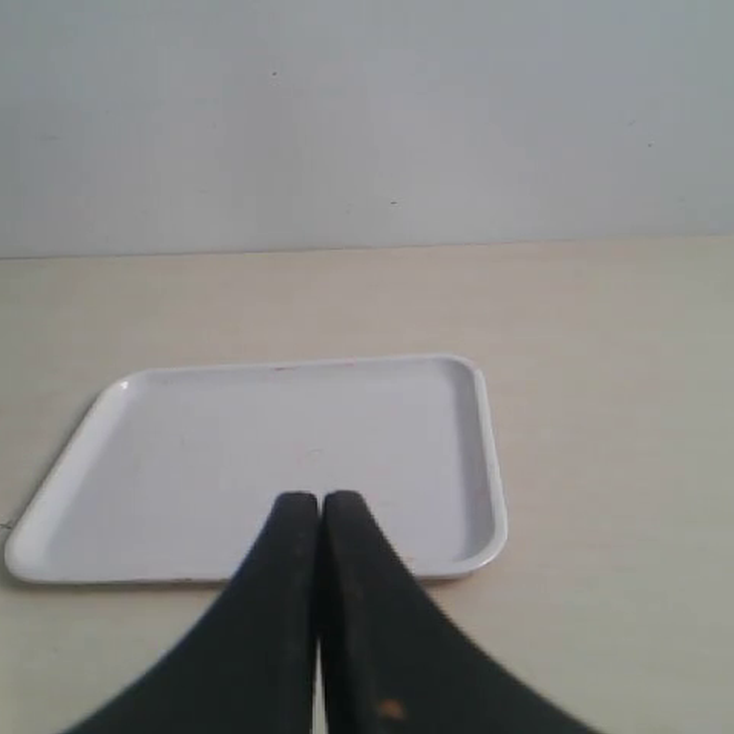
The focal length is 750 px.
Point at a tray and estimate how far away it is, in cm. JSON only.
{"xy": [166, 481], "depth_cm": 44.6}
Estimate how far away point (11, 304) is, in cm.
70.8
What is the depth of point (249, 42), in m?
0.636
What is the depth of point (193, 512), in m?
0.419
